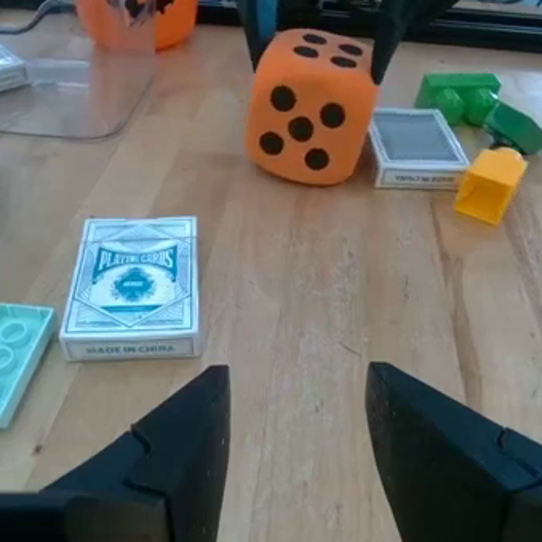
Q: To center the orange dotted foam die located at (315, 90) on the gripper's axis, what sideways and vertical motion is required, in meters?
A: The gripper should go 0.031 meters to the right and 0.062 meters up.
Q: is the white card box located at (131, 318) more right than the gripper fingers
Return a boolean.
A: False
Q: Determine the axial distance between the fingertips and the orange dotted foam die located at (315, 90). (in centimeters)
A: Close to 24.6 centimeters.
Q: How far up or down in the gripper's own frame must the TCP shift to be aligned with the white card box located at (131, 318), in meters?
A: The up/down offset of the white card box located at (131, 318) from the tool axis, in the gripper's frame, is 0.043 meters down.
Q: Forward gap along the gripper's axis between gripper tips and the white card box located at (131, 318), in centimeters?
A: About 13.4 centimeters.
